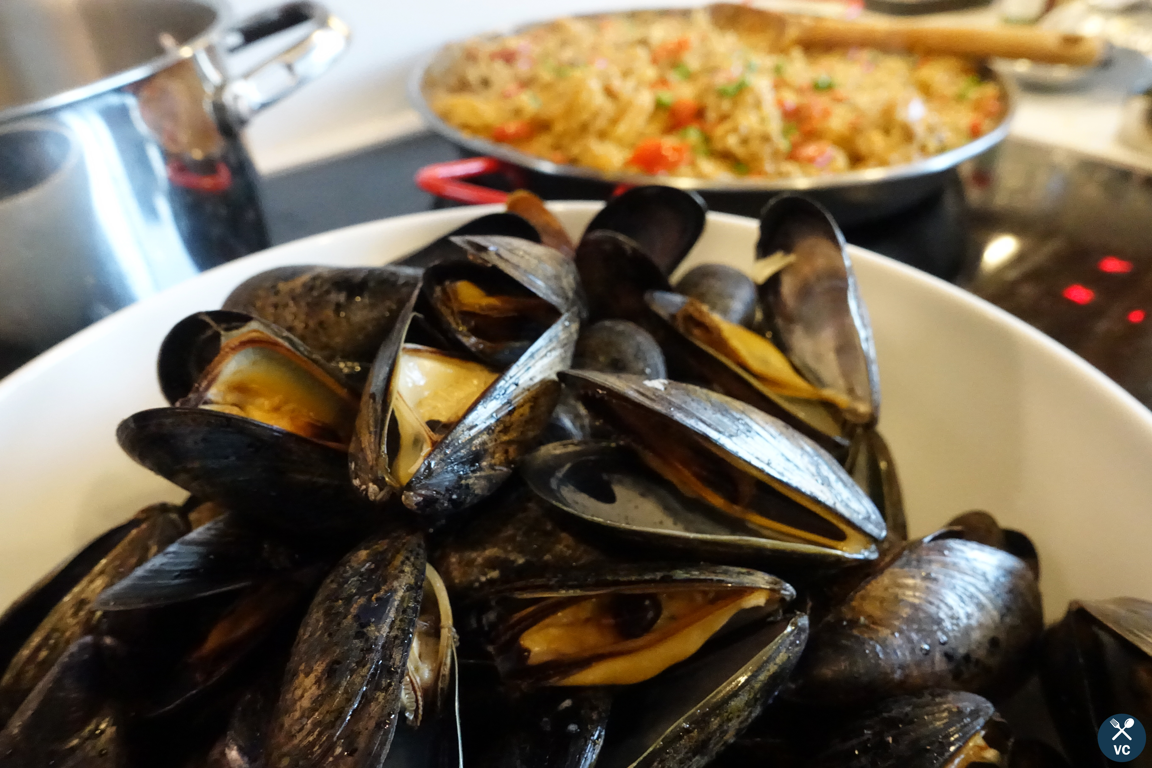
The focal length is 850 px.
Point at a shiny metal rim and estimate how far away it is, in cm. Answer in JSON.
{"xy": [712, 184], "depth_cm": 37.9}
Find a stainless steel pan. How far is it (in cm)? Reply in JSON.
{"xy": [730, 190], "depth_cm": 38.0}
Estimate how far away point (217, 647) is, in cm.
20.5
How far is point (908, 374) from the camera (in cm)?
27.0
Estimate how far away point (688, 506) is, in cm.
21.2
